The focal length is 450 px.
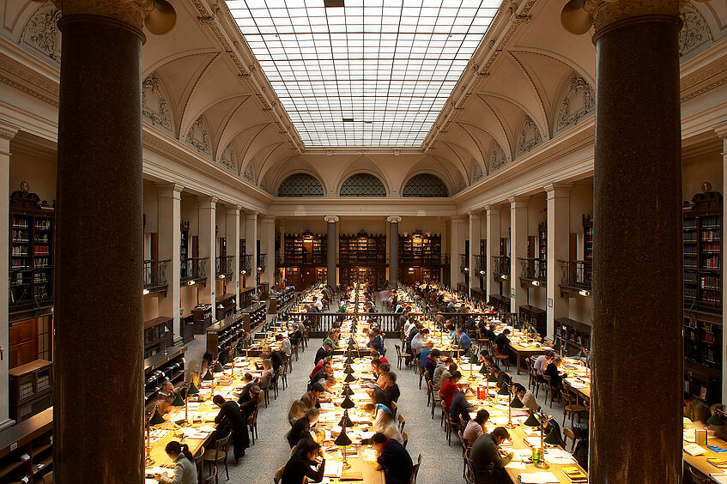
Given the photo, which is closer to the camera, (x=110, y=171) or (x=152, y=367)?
(x=110, y=171)

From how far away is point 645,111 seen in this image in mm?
2457

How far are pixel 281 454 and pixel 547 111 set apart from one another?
35.4 feet

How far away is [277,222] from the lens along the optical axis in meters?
29.3

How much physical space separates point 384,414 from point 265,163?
18537 millimetres

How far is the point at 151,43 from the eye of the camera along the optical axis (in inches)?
344

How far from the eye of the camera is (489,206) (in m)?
19.5

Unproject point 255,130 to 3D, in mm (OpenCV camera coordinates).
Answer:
(-4308, -4428, 17938)

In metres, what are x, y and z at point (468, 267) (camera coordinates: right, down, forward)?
(5.69, 1.38, 24.48)

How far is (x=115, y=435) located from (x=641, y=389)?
9.47 ft

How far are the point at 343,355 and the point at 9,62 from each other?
7755 millimetres

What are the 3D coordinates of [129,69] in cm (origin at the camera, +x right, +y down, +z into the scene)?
(-139, -102, 267)

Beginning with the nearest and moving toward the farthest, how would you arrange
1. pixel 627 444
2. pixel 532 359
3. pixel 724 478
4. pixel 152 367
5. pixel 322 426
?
pixel 627 444 → pixel 724 478 → pixel 322 426 → pixel 152 367 → pixel 532 359

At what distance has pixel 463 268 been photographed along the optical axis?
25422 millimetres

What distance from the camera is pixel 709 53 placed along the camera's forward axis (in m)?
6.34

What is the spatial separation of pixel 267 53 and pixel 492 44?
550 centimetres

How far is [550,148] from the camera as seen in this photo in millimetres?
12336

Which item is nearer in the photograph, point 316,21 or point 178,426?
point 178,426

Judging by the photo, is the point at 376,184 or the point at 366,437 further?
the point at 376,184

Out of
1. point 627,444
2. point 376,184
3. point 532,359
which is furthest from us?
point 376,184

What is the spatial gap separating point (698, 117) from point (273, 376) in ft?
29.4

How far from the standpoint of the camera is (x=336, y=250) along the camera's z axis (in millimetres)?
28547

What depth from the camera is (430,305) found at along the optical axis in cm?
2069
